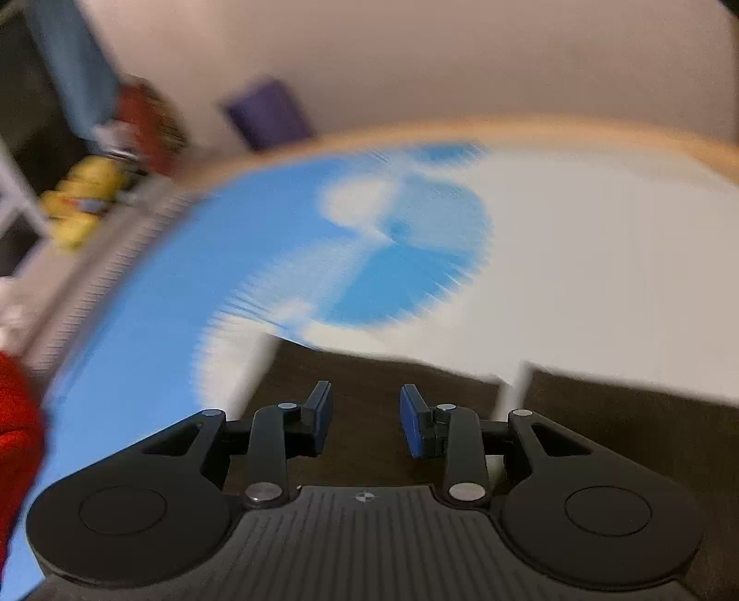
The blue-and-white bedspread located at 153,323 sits 52.1 cm from the camera.
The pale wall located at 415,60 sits 72.6 cm from the camera.
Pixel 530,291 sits 27.2 cm from the camera.
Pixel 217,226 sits 66.7 cm from the camera.
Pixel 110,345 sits 55.6 cm from the camera.
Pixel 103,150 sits 107.1 cm from the camera.
